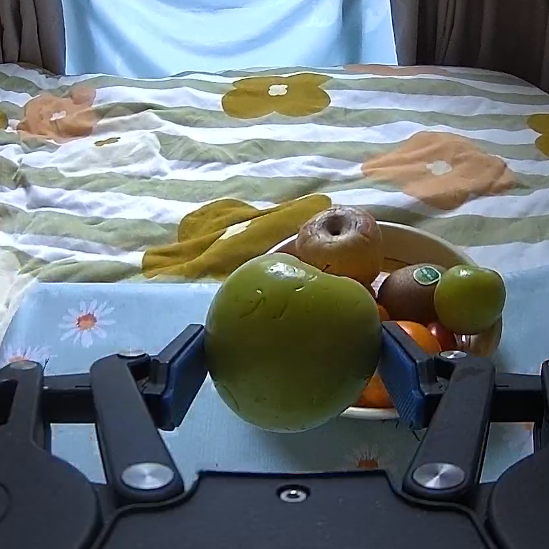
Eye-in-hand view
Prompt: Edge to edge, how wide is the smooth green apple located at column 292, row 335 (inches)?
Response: About 1.9 inches.

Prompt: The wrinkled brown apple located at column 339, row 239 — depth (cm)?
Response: About 37.2 centimeters.

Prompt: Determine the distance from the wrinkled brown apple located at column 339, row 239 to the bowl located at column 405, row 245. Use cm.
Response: Close to 8.6 centimeters.

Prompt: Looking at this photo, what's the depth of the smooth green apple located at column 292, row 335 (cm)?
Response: Close to 12.2 centimeters.

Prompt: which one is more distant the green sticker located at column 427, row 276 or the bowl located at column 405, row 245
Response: It's the bowl.

